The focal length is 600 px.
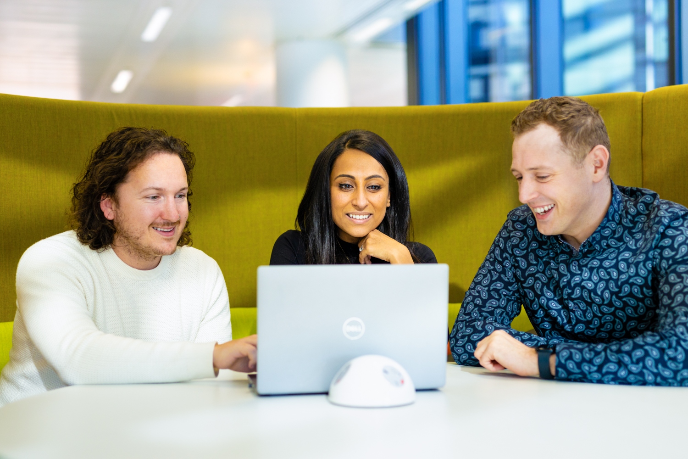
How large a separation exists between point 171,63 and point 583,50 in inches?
217

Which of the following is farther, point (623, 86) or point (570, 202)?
point (623, 86)

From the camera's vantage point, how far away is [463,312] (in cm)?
167

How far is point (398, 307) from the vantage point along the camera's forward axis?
107 cm

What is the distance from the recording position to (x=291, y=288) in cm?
103

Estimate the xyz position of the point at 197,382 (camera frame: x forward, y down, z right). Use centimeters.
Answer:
(121, 31, -30)

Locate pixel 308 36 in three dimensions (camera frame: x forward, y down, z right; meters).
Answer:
(7.05, -2.28, -0.42)

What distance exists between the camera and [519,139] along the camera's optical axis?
1.62 meters

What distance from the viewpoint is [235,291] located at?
273 cm

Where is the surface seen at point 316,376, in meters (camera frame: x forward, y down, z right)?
(1.07, 0.26, -0.05)

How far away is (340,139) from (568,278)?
39.9 inches

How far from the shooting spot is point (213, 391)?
114 cm

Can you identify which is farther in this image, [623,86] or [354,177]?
[623,86]

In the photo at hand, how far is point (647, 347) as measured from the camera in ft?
4.05

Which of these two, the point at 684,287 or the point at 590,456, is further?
the point at 684,287

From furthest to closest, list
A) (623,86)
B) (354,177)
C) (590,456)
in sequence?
(623,86), (354,177), (590,456)

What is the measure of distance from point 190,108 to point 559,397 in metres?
2.18

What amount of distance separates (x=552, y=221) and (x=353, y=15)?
18.0 feet

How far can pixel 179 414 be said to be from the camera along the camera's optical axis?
0.99m

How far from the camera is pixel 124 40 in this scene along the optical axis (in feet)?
23.1

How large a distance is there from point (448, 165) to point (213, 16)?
4.50 m

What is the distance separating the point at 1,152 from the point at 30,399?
169 centimetres

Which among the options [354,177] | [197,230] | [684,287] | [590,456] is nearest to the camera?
[590,456]
